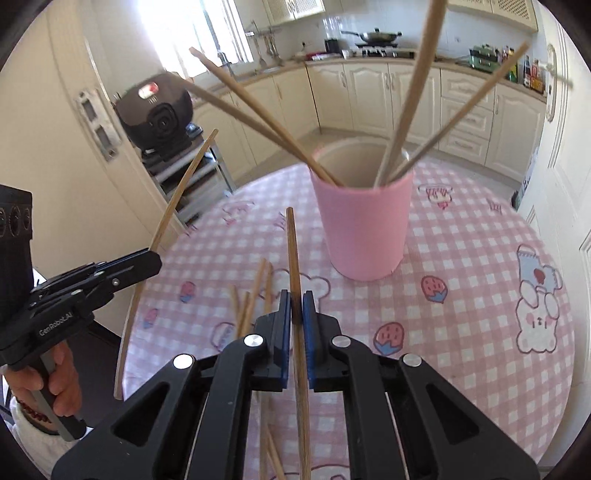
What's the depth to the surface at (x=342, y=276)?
I'd estimate 22.2 cm.
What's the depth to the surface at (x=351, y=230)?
I'd estimate 16.8 cm.
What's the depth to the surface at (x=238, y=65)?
I'd estimate 173.0 cm.
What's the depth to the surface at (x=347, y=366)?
I'd estimate 6.9 cm.
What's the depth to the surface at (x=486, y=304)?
I'd estimate 15.4 cm.
